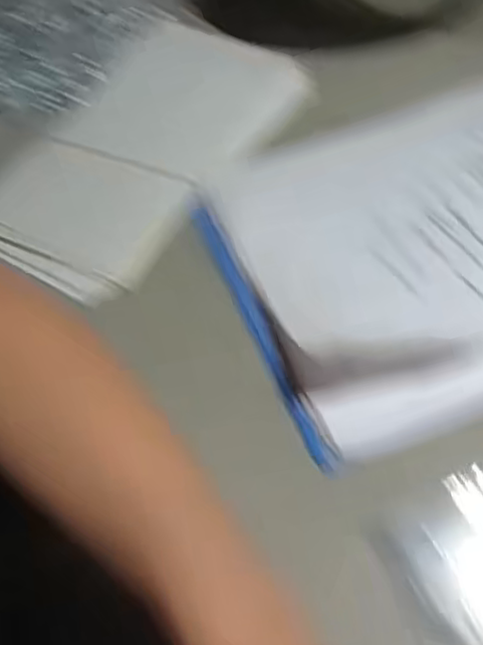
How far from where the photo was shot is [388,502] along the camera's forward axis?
32.0cm

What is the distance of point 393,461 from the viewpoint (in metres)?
0.332

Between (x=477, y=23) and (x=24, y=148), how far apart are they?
0.356 metres

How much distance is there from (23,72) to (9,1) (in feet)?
0.297

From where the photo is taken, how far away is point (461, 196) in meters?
0.430

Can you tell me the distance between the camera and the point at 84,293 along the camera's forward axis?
0.421 m

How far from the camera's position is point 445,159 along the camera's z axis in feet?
1.456

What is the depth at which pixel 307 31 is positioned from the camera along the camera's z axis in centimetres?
56.7

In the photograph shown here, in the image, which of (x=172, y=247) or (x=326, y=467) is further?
(x=172, y=247)

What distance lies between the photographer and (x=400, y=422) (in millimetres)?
344

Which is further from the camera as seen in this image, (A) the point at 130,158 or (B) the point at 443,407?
(A) the point at 130,158

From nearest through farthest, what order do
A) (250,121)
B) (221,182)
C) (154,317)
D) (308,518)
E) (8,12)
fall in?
(308,518) < (154,317) < (221,182) < (250,121) < (8,12)

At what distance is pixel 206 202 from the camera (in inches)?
17.72

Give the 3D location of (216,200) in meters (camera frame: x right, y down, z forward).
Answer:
(-0.016, -0.078, 0.449)

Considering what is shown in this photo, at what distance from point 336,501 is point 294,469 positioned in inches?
1.20

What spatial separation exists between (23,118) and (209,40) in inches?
6.42

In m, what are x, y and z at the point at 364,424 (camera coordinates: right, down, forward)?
(0.061, 0.051, 0.344)

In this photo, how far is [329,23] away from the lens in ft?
1.849

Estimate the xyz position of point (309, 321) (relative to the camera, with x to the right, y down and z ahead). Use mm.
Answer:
(37, 0, 373)

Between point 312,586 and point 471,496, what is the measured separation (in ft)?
0.276

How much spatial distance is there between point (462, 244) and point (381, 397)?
118 millimetres

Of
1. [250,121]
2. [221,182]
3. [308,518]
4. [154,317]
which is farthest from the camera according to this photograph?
[250,121]

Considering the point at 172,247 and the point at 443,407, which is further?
the point at 172,247
